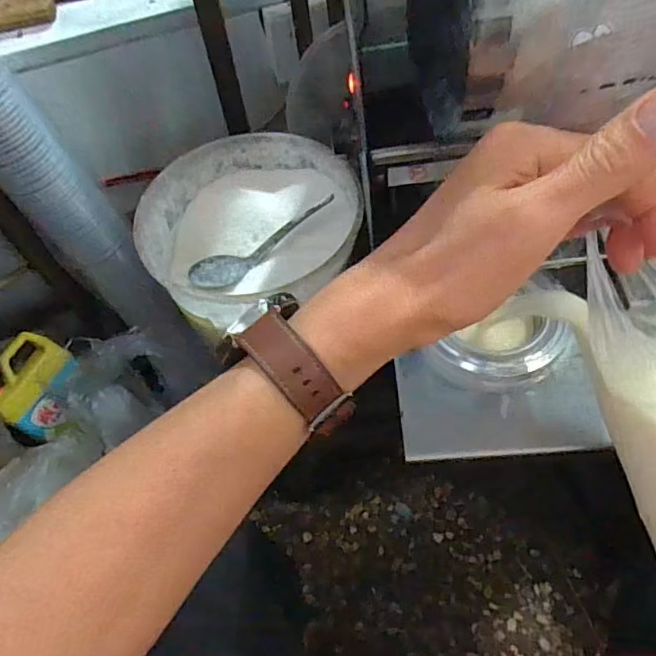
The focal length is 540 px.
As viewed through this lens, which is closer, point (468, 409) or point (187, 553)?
point (187, 553)

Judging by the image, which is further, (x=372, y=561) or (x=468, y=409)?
(x=372, y=561)

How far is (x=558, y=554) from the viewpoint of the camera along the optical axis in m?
0.853

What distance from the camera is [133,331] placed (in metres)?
0.862

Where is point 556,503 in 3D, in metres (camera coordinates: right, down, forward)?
(0.373, 0.288, 0.885)

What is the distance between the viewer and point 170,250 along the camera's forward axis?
557 millimetres

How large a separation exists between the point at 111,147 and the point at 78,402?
14.88 inches

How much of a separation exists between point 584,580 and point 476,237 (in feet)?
2.702

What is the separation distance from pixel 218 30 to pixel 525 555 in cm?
86.6

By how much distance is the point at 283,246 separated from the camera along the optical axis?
53.2 centimetres

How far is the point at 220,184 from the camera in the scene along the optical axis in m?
0.588

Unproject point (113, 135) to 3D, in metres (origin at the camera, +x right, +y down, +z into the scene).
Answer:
(-0.303, -0.271, 0.762)

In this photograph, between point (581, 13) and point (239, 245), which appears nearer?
point (581, 13)

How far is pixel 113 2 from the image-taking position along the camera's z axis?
0.697m

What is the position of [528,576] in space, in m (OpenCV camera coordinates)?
(0.313, 0.389, 0.845)

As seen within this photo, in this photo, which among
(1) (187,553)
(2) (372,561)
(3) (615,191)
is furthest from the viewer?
(2) (372,561)

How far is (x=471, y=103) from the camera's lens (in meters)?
0.243

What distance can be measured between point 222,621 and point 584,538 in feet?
1.867

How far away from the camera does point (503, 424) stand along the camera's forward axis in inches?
16.73

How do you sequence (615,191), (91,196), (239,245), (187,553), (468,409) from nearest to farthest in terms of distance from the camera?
(615,191) → (187,553) → (468,409) → (239,245) → (91,196)

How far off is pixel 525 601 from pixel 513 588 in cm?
2.4

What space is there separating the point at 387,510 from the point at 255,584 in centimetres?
24.3

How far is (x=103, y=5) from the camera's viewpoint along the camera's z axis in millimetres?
697
